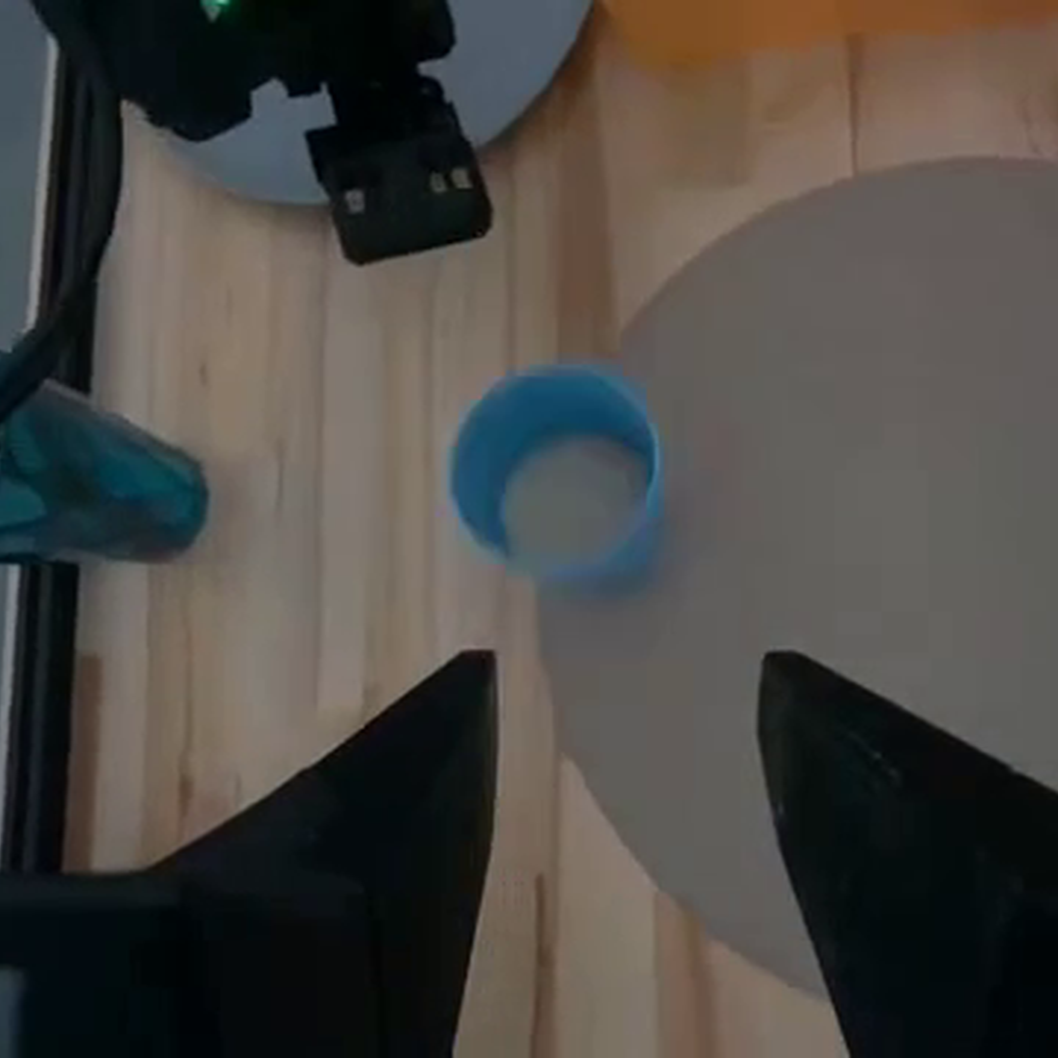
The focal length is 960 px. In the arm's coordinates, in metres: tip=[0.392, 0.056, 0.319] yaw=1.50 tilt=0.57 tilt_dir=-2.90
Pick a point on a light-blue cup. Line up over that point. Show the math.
Light-blue cup: at (548, 407)
Where the gripper would land: (727, 718)
Gap right in the image ≈ -0.072 m
Gap up in the image ≈ 0.134 m
Image right, in the arm's axes = (cos(yaw), sin(yaw)) = (cos(1.50), sin(1.50)) = (0.071, 0.997)
Image up, in the arm's axes = (-sin(yaw), cos(yaw)) = (-0.997, 0.071)
Move = gap right × image right + gap up × image up = -0.072 × (0.071, 0.997) + 0.134 × (-0.997, 0.071) = (-0.139, -0.062) m
Goal = tip + move = (0.392, 0.056) + (-0.139, -0.062) = (0.253, -0.006) m
Distance to move = √((-0.139)² + (-0.062)²) = 0.152 m
Already lined up (within 0.02 m)? 0.152 ≥ 0.02, so no
